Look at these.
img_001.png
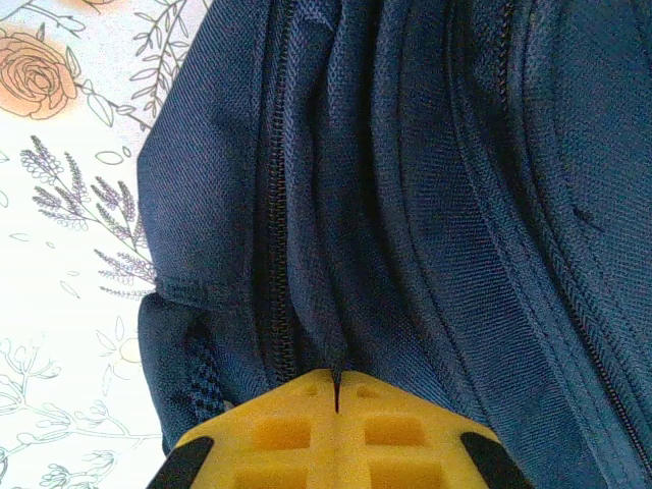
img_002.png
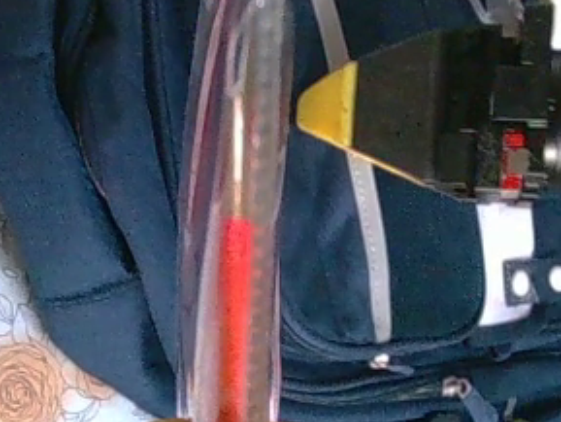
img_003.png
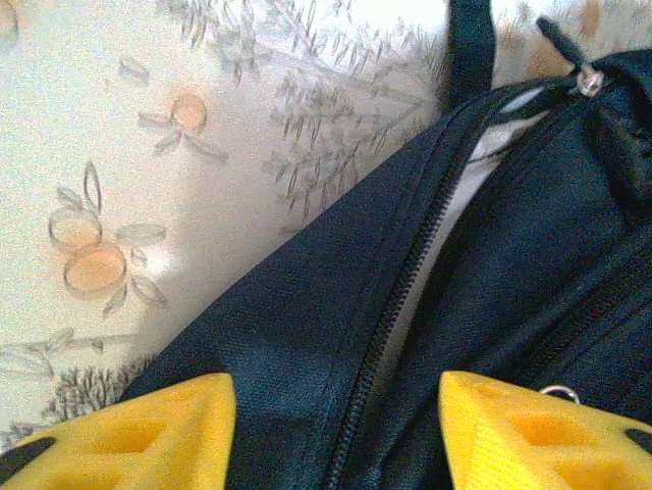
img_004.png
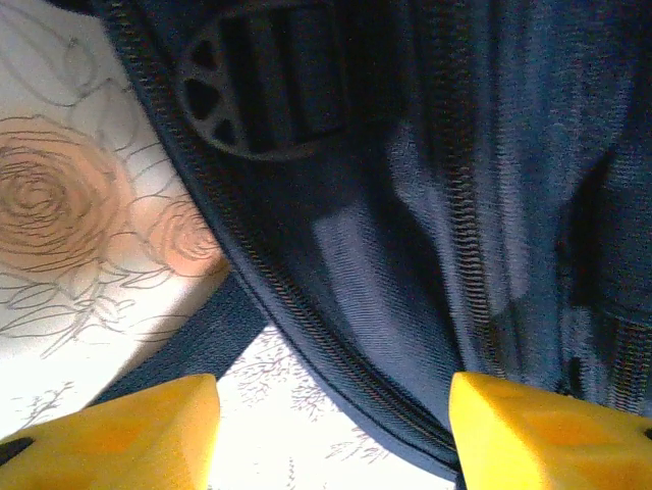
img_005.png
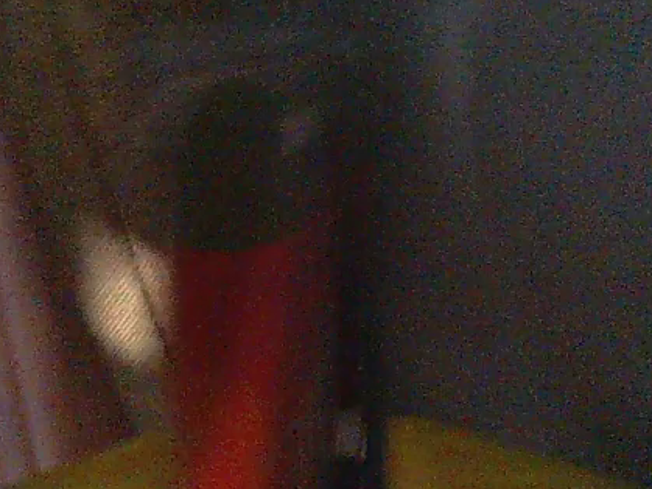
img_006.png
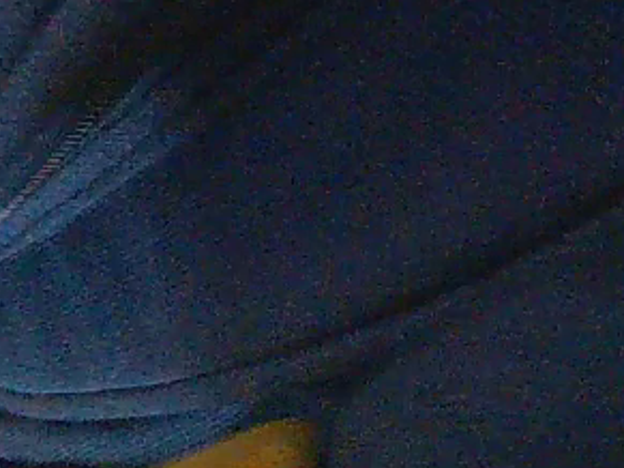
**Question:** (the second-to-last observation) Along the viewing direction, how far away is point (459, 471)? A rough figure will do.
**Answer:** About 74 millimetres.

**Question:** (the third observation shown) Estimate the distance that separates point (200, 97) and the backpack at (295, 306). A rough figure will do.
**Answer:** About 58 millimetres.

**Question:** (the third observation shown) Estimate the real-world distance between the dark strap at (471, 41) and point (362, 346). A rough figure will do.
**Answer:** About 123 millimetres.

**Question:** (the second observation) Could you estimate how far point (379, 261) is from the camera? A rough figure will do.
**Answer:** About 338 millimetres.

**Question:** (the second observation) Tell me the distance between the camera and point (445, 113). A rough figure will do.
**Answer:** About 283 millimetres.

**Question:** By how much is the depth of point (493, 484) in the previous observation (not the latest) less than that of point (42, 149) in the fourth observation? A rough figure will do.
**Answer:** 26 millimetres.

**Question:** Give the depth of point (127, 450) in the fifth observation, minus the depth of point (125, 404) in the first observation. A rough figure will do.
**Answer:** -81 millimetres.

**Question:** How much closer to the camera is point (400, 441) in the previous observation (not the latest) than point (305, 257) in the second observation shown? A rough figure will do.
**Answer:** 236 millimetres.

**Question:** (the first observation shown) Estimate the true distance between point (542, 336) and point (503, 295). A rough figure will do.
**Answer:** About 19 millimetres.

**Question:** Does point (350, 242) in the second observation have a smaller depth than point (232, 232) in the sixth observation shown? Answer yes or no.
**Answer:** No.

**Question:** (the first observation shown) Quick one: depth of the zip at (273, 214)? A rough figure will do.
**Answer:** About 110 millimetres.

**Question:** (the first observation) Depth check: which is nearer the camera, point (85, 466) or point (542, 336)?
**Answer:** Point (542, 336).

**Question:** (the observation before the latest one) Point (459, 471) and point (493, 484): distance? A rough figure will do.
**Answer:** About 4 millimetres.

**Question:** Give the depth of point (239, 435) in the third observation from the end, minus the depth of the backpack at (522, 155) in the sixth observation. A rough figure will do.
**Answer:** 63 millimetres.

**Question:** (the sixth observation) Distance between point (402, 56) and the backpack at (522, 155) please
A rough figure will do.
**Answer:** About 16 millimetres.

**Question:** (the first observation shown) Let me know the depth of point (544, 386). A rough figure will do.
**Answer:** About 130 millimetres.

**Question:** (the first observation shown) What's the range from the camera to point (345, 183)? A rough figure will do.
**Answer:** About 117 millimetres.

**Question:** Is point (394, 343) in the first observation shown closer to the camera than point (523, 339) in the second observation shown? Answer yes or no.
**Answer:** Yes.

